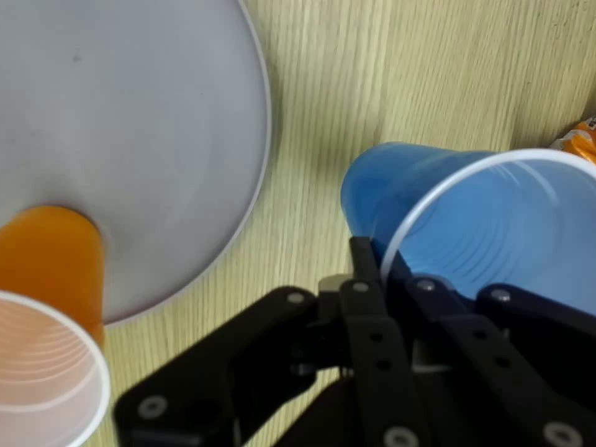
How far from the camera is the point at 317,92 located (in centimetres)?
28.4

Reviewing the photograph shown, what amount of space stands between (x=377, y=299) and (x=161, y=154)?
0.630 feet

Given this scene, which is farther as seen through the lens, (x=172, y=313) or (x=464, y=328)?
(x=172, y=313)

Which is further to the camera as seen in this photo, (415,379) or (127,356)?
(127,356)

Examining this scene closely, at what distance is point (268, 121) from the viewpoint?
0.266 metres

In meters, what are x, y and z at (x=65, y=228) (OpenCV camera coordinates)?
(-0.122, 0.003, 0.236)

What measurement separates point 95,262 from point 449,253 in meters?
0.183

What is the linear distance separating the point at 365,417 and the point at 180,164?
229 mm

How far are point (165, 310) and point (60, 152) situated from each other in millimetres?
125

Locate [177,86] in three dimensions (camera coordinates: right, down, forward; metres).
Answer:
(-0.069, -0.079, 0.259)

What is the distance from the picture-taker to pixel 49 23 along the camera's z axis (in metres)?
0.234

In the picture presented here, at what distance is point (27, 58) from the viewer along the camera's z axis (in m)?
0.237

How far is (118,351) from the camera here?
320mm

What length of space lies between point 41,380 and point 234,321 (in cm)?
14.8

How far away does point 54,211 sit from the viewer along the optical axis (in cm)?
25.5

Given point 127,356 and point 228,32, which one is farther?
point 127,356

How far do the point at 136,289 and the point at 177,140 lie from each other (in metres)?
0.105

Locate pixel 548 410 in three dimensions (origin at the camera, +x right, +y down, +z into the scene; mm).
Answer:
(41, 30, 75)

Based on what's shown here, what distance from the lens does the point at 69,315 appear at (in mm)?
165

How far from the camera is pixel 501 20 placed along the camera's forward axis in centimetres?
29.4

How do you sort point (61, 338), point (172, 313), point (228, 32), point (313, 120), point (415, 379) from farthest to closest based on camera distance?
point (172, 313)
point (313, 120)
point (228, 32)
point (61, 338)
point (415, 379)

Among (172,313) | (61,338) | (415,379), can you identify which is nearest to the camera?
(415,379)

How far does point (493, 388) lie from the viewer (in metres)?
0.082
